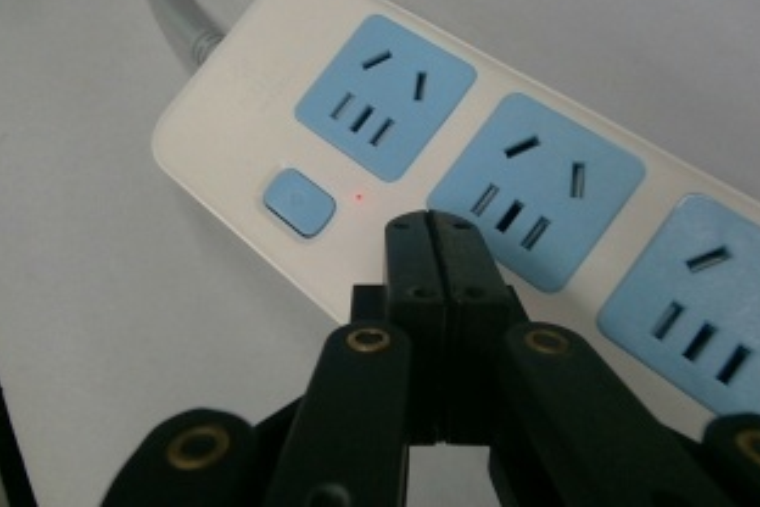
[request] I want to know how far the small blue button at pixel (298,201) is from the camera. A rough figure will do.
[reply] 0.13 metres.
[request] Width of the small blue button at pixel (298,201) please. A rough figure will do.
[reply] 0.01 metres.
